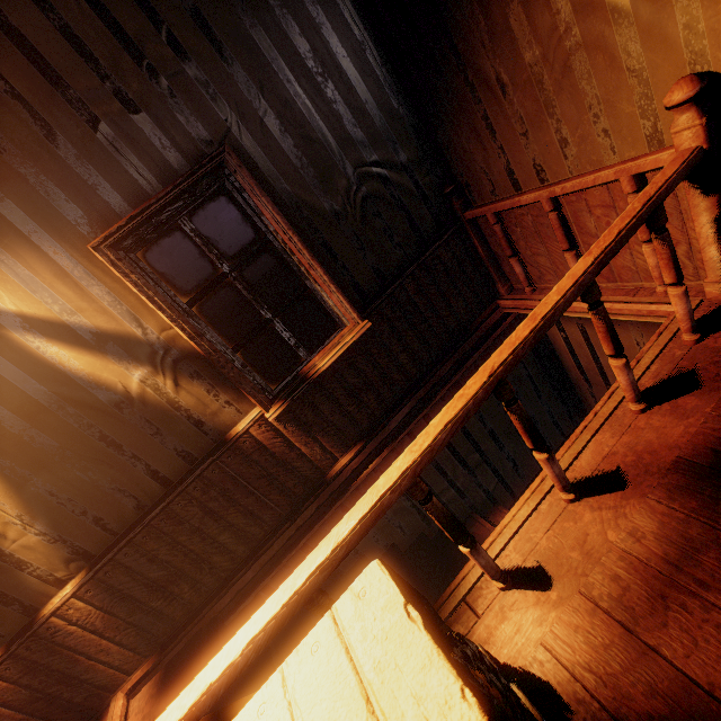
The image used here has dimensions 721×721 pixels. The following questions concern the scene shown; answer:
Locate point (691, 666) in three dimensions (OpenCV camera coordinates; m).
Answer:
(1.04, 0.96, 1.14)

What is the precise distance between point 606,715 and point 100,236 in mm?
3118

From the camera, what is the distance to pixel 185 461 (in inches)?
102

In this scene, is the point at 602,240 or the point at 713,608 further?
the point at 602,240

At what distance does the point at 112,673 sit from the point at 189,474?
1.53 metres

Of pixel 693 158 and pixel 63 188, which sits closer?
pixel 693 158

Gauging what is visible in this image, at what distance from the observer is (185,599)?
107 inches

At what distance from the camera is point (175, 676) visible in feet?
8.32

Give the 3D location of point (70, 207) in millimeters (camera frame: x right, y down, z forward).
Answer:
(-1674, -881, 2080)

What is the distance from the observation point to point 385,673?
2.64 ft

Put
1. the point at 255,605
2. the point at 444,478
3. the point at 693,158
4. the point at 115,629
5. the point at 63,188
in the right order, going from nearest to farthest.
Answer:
the point at 693,158 < the point at 63,188 < the point at 115,629 < the point at 255,605 < the point at 444,478

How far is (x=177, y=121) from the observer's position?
7.27 feet

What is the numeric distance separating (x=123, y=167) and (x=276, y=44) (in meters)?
1.28

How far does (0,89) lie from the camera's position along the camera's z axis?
1.88 meters

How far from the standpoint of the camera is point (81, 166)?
2.07 m

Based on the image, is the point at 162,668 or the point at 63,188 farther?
the point at 162,668

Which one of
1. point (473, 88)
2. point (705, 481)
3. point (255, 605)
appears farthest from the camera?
point (255, 605)

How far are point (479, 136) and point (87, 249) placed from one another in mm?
2675

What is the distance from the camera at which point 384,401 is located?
10.2 feet

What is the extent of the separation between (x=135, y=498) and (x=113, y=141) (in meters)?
2.27

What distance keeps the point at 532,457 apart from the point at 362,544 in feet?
7.10

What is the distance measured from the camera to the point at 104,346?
2262 mm

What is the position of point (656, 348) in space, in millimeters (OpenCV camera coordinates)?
(1645, -66, 2006)
